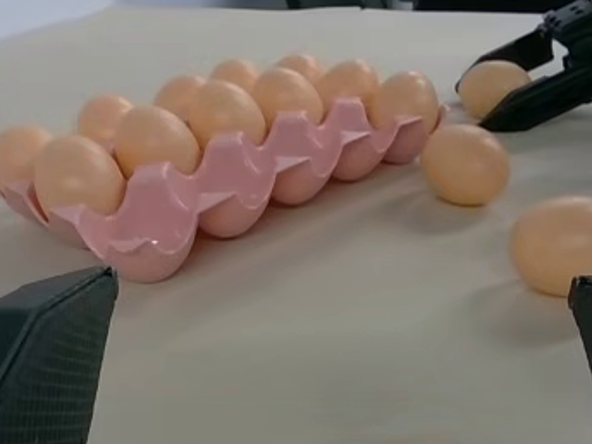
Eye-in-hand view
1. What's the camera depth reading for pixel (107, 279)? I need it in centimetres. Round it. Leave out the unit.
9
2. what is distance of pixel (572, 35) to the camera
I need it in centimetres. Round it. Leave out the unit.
41
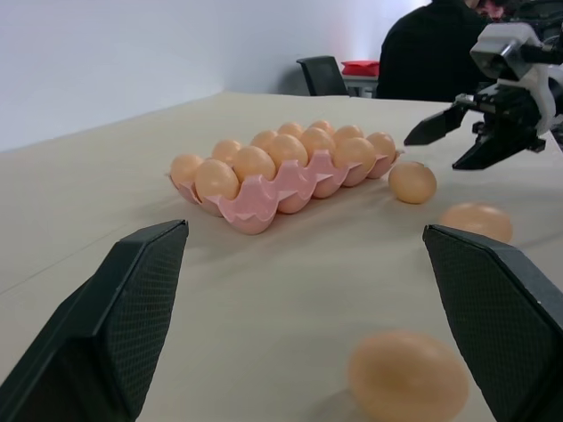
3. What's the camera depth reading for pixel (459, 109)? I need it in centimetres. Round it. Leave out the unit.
36
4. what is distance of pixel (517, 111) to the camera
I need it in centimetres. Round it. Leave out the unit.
30
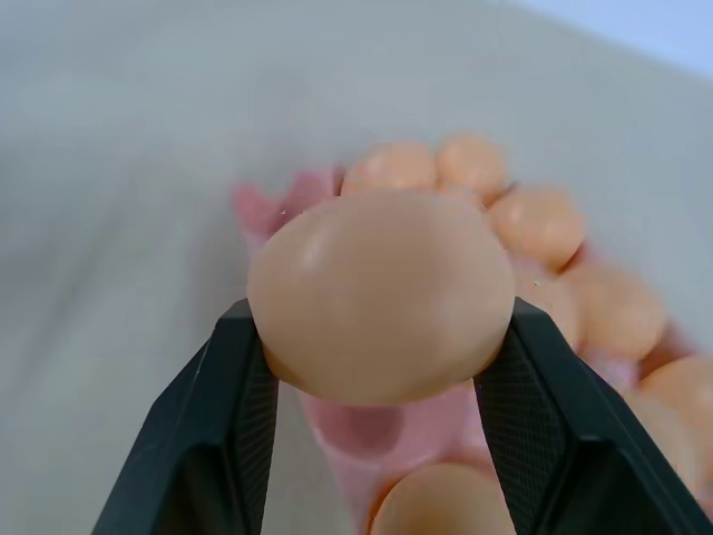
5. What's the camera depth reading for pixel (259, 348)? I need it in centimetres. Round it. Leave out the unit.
7
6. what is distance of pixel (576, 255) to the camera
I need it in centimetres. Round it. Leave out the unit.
20
